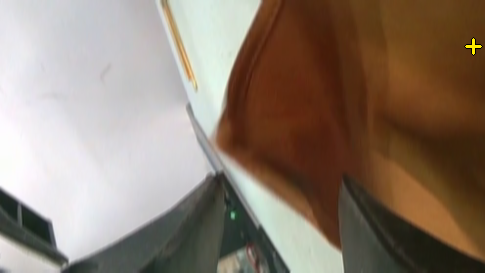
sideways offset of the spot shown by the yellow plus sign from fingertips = 42 mm right.
